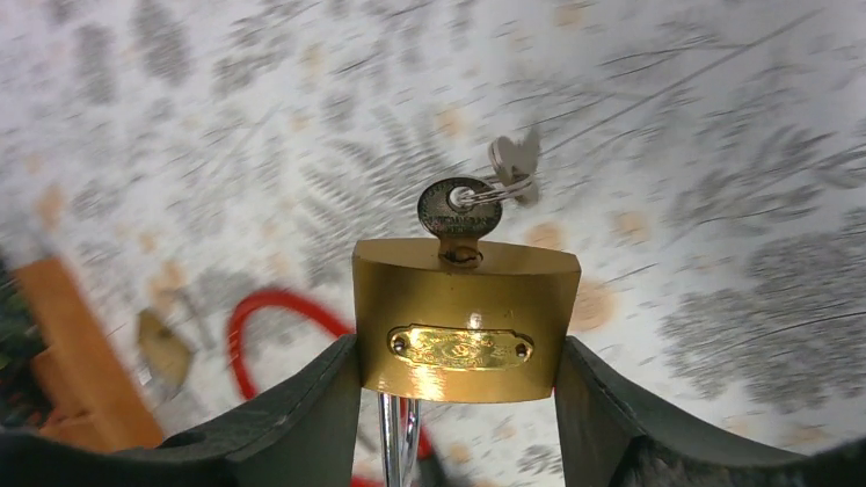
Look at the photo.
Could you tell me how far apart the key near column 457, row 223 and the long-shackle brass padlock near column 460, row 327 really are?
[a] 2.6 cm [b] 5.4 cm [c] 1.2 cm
[a]
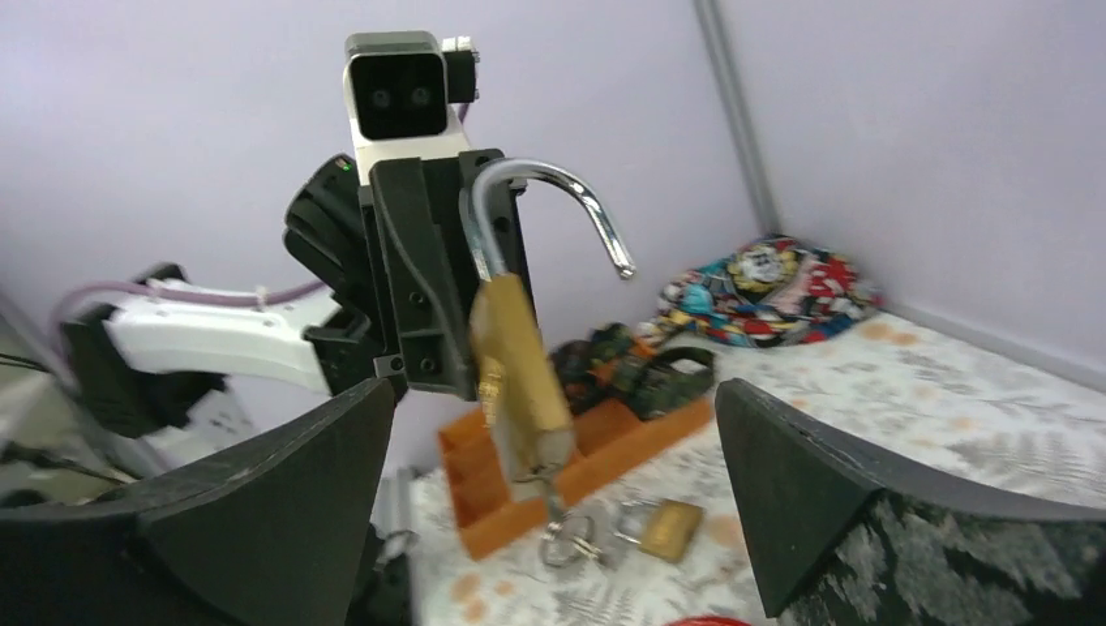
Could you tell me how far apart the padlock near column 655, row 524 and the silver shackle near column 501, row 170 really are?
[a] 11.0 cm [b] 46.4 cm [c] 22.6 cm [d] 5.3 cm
[b]
